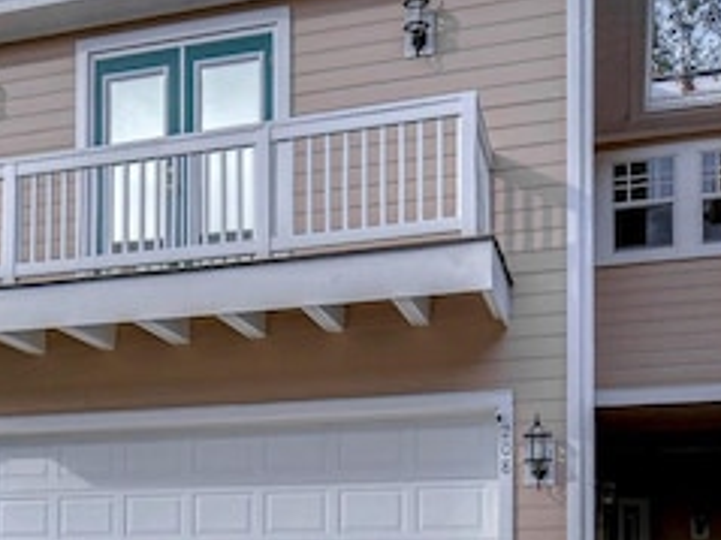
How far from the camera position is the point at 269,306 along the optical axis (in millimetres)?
8109

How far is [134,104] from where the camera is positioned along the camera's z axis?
978cm

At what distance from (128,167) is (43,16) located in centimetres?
193

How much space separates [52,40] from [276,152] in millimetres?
2762

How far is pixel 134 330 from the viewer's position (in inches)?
362

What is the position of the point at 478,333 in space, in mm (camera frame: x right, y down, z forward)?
(788, 448, 8829)

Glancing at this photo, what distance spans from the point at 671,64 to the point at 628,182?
707 inches

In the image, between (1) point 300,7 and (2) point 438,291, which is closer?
(2) point 438,291

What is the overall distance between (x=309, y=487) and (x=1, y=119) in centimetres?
390

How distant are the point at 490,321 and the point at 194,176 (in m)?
2.26

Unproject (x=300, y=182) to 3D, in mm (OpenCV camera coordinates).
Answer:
(-427, -594, 8644)

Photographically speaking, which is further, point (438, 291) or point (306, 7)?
point (306, 7)

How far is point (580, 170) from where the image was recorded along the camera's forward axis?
8978mm

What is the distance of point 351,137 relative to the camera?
864cm

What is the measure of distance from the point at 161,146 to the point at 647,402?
5.21 m

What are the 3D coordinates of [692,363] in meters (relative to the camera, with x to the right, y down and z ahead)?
(2.80, 0.84, 11.33)

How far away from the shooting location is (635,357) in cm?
1149

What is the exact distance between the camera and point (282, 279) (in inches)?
319

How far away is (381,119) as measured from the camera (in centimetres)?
828

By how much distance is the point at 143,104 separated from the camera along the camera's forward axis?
9761mm
